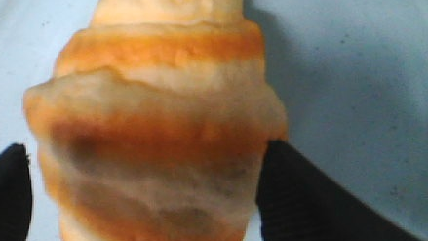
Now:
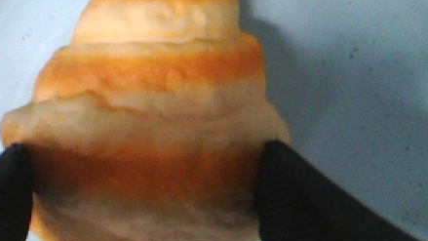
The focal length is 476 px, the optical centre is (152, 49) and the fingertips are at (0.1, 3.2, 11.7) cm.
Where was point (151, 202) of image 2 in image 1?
[158, 167]
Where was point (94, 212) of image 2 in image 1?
[107, 175]
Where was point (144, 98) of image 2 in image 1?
[155, 73]
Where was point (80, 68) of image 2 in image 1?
[98, 46]
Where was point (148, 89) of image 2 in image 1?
[159, 65]
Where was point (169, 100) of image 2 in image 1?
[177, 76]
